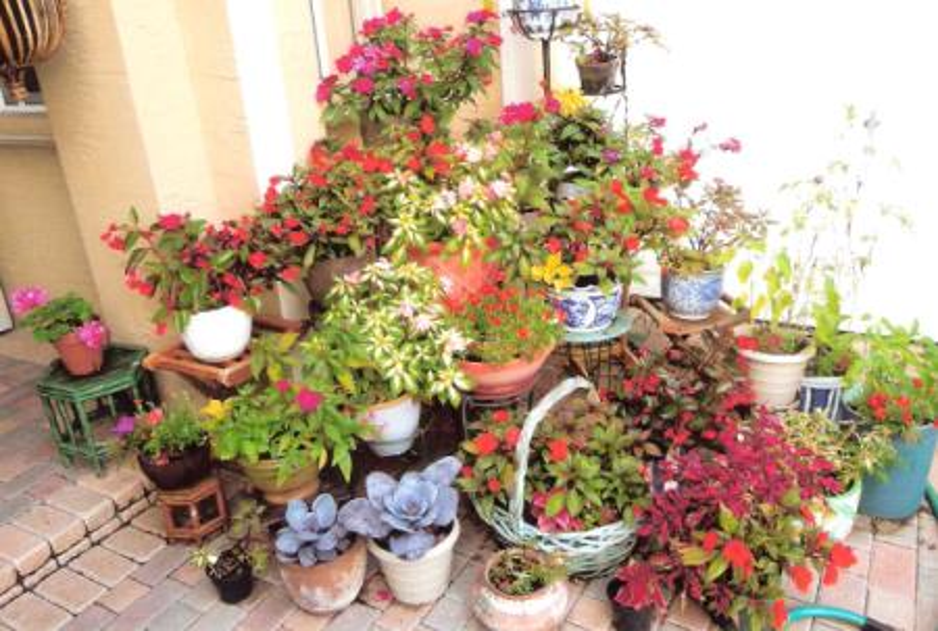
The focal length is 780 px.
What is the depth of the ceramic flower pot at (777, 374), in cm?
299.6
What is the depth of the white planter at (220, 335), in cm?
284.2
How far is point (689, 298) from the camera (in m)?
3.066
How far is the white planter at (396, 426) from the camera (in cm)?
285.2
